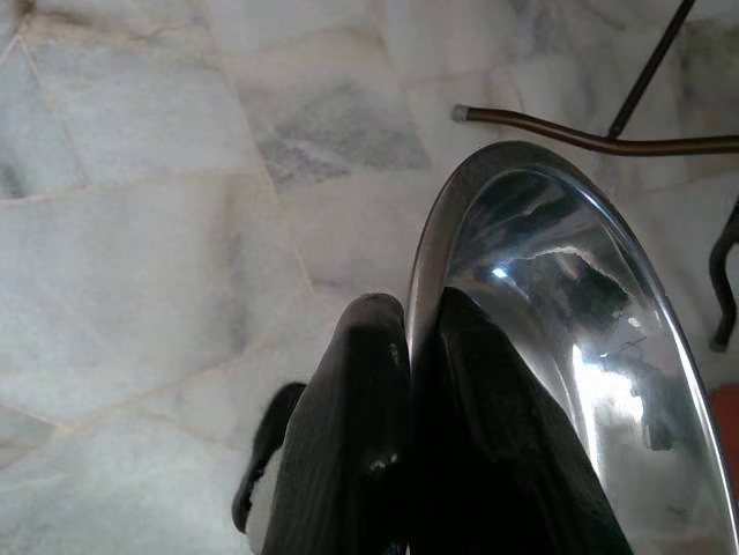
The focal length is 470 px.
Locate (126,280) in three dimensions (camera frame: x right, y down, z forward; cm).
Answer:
(-33.2, 0.3, 62.6)

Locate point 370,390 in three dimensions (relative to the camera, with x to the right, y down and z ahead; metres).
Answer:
(-0.001, 0.015, 0.063)

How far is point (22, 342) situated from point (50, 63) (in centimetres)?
38.4

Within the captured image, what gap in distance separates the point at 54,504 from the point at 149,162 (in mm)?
453

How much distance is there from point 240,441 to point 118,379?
0.580ft

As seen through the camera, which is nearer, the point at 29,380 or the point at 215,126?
the point at 29,380

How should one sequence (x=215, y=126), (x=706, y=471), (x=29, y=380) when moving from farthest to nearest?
(x=215, y=126), (x=29, y=380), (x=706, y=471)

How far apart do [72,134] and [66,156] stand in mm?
33

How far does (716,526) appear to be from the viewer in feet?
0.576

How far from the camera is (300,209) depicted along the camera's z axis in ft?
2.299

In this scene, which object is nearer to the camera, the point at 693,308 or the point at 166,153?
the point at 166,153

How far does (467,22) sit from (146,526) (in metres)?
0.936

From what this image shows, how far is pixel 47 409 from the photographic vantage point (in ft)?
1.908

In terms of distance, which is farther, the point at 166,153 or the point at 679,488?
the point at 166,153

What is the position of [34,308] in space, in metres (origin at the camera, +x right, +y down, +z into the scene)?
(-0.434, 0.038, 0.595)

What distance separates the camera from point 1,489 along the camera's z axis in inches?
22.02

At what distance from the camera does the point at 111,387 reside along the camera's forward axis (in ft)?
1.973

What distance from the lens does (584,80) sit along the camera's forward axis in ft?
2.874

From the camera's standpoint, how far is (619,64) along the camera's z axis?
89.6 centimetres

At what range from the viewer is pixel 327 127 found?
2.415 feet

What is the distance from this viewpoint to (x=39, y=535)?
0.562 m

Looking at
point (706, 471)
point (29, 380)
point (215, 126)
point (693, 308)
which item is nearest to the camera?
point (706, 471)

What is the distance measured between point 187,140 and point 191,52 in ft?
0.460
